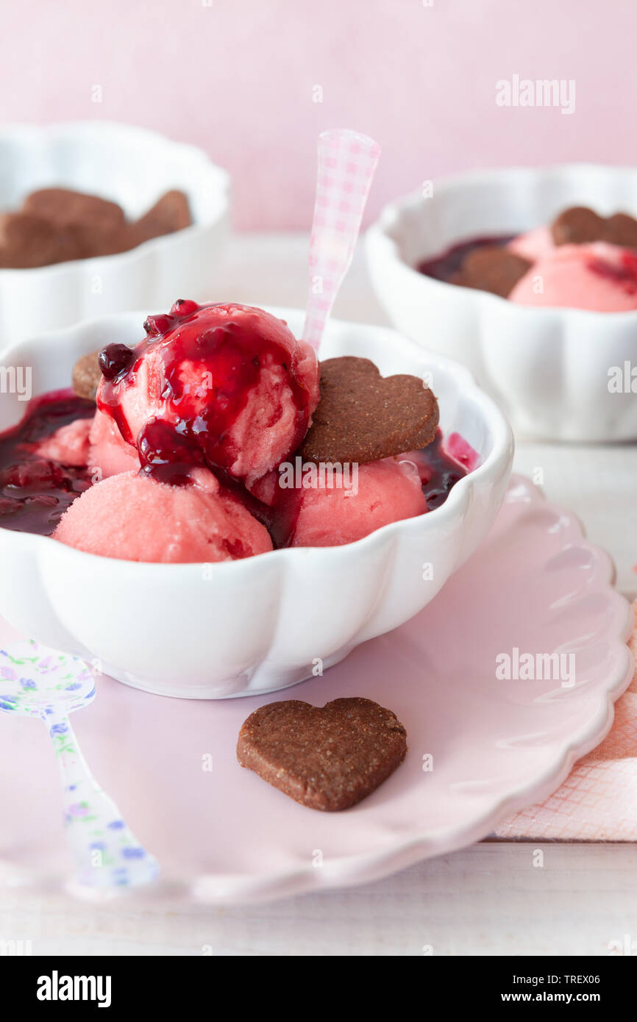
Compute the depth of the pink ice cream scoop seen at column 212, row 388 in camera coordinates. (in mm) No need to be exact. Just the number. 392
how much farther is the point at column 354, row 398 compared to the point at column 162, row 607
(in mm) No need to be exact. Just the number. 61
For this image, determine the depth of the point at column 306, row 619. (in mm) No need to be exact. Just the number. 372
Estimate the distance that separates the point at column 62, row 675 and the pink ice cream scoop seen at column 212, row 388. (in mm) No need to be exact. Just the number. 84
